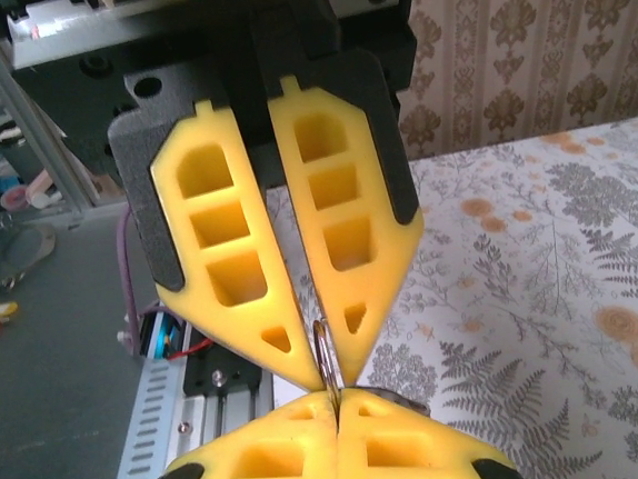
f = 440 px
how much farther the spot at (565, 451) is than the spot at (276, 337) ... 20.5 cm.
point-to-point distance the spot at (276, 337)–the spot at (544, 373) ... 33.7 cm.
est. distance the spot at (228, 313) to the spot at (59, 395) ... 42.5 cm.
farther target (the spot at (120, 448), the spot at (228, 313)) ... The spot at (120, 448).
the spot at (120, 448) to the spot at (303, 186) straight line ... 37.1 cm.
